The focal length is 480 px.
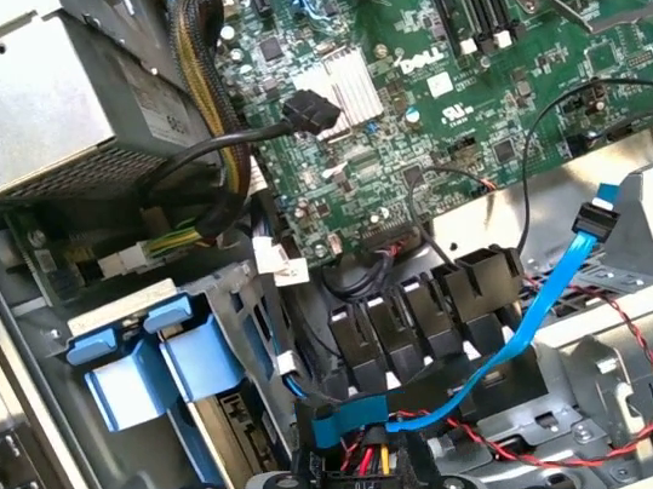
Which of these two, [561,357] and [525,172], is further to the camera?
[525,172]

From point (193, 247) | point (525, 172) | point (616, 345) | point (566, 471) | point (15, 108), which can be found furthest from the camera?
point (525, 172)

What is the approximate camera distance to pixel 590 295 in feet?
0.803

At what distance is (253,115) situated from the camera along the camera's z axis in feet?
0.997

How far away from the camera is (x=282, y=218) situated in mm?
297

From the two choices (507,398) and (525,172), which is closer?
(507,398)

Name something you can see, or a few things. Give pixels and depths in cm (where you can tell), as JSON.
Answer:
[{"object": "disk", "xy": [201, 360], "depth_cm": 17.7}, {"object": "black cable plug", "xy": [364, 487]}, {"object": "green motherboard", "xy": [442, 102], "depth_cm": 30.1}, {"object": "flat blue data cable", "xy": [539, 308]}, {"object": "silver power supply", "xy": [44, 76], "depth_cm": 15.9}]

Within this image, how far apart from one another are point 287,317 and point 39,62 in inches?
6.62

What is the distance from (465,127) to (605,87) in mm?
88

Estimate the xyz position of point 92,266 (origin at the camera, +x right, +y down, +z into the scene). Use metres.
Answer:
(-0.101, 0.010, 0.203)

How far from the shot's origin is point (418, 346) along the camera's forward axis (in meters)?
0.240

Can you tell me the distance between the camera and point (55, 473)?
0.345 meters

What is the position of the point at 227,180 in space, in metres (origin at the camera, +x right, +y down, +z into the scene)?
(-0.049, -0.031, 0.236)

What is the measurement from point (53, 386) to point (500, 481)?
0.630ft

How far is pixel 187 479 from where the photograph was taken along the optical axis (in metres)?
0.239

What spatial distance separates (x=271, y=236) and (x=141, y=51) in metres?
0.108

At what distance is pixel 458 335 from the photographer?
0.239 meters

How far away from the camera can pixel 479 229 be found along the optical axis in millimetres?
323
